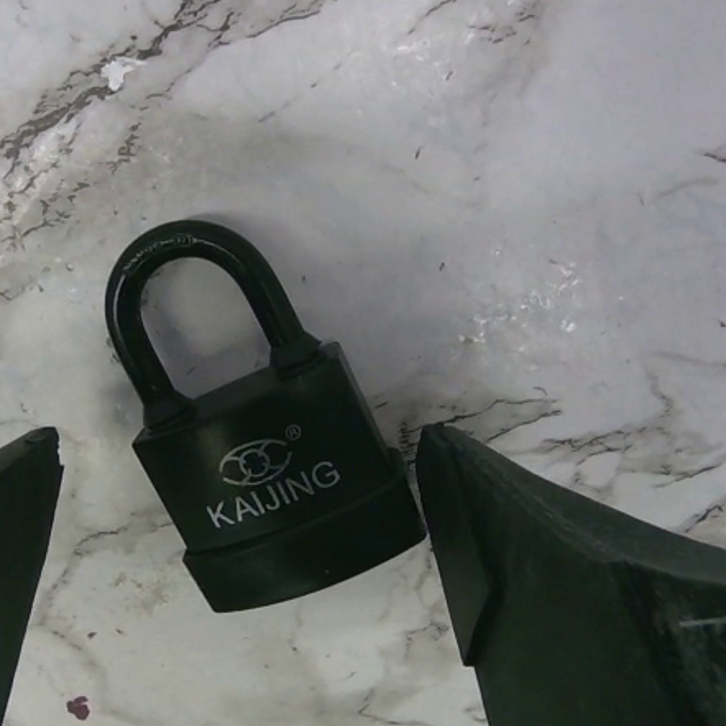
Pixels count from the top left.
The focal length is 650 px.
[request] teleop here, will the black padlock at x=280, y=488 fit between the pads at 4.2 inches open?
[reply] yes
[request] Tell me the distance from the camera to the black padlock at x=280, y=488. Measure in inches. A rough figure will do.
[reply] About 6 inches from the camera.
